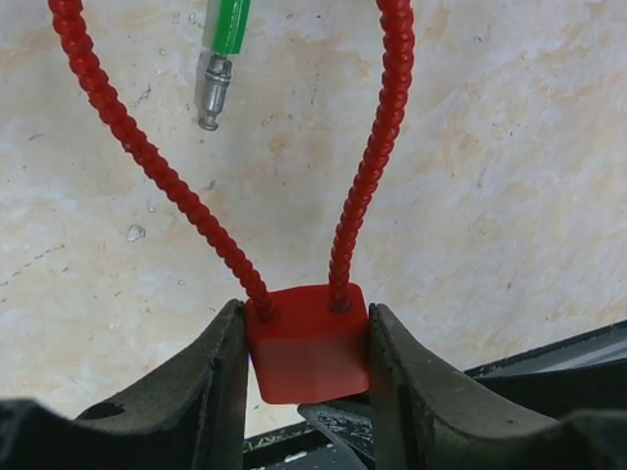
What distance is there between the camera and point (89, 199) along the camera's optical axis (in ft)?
0.739

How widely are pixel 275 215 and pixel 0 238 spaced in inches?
5.21

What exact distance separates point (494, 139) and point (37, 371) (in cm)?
30.8

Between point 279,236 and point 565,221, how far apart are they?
276 millimetres

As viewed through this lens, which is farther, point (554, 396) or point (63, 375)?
point (63, 375)

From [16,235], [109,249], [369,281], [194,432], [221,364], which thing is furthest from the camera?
[369,281]

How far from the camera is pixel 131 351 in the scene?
0.269 m

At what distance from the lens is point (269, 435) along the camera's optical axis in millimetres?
356

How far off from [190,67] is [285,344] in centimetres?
14.7

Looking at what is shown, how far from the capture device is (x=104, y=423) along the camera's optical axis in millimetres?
66

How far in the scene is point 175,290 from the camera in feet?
0.877

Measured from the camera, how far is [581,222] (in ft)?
1.459

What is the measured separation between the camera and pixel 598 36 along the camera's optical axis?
351 millimetres

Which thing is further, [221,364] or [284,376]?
[284,376]

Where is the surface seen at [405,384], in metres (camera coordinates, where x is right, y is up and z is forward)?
(0.016, -0.026, 0.087)

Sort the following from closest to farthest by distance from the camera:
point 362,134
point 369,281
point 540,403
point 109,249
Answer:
1. point 540,403
2. point 109,249
3. point 362,134
4. point 369,281

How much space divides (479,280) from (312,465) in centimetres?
19.9

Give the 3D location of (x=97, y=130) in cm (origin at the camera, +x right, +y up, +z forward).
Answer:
(-9.3, 4.5, 21.5)

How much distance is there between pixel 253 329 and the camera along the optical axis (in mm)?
132

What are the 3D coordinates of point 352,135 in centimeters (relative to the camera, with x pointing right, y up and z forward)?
(2.2, 5.5, 28.3)

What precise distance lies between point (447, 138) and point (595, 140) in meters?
0.163

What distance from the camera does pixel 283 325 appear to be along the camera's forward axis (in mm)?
132

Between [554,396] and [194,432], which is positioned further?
[554,396]
